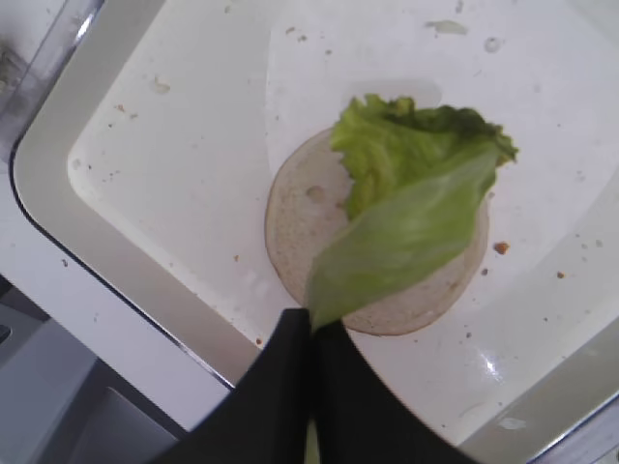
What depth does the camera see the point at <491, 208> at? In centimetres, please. Roughly 20 cm.
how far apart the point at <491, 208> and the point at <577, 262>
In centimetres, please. Roughly 4 cm in a straight line.
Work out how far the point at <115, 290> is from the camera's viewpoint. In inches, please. Roughly 8 in from the viewpoint.
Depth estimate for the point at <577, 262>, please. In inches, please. Its depth is about 8 in.
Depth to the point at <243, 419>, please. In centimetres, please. About 7 cm.
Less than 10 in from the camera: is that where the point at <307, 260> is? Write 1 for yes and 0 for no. 1
